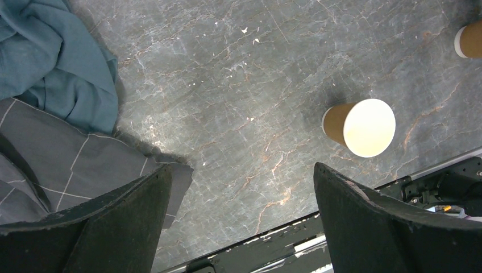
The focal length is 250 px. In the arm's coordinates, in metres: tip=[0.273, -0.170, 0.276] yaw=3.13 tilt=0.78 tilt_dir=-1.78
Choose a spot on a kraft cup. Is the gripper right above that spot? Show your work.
Kraft cup: at (357, 123)
Going straight down, the gripper lands at: (212, 130)
Offset right in the picture ≈ 0.205 m
Offset up in the picture ≈ 0.012 m
Picture right, in the arm's axes = (cos(yaw), sin(yaw)) = (cos(3.13), sin(3.13)) = (-1.000, 0.012)
Picture up, in the arm's axes = (-sin(yaw), cos(yaw)) = (-0.012, -1.000)
Move = offset right × picture right + offset up × picture up = 0.205 × (-1.000, 0.012) + 0.012 × (-0.012, -1.000) = (-0.205, -0.010) m
Target = tip + move = (0.273, -0.170) + (-0.205, -0.010) = (0.068, -0.180) m
Length of the move = √((-0.205)² + (-0.010)²) = 0.205 m
Lined up (within 0.02 m)? 0.205 ≥ 0.02, so no
